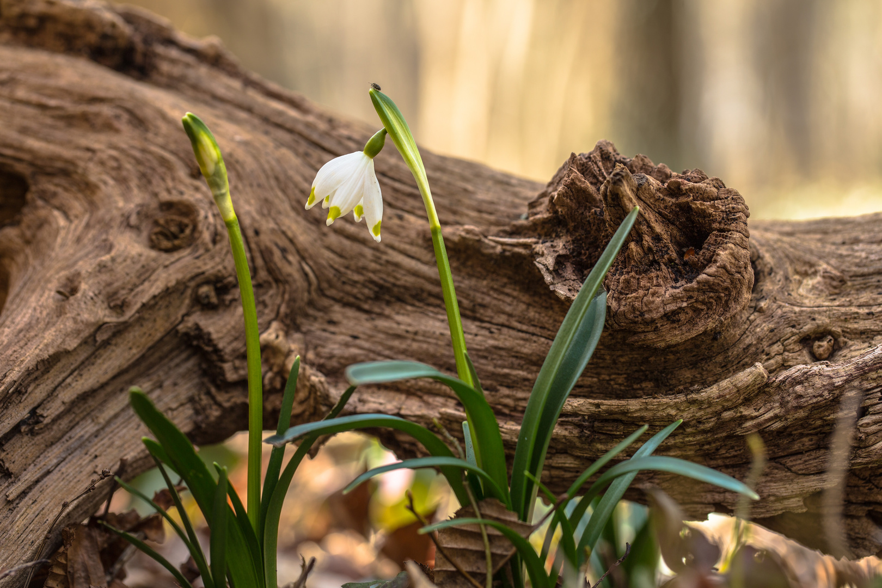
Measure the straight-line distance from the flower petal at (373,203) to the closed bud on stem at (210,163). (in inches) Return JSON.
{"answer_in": 1.6}

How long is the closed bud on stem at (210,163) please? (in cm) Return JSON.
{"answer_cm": 2.6}

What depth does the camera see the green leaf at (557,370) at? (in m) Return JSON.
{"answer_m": 0.152}

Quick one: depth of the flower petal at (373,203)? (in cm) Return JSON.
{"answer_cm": 15.4}

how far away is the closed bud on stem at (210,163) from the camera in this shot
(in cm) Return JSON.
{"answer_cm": 13.4}

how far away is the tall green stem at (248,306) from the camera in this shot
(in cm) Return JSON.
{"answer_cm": 14.6}

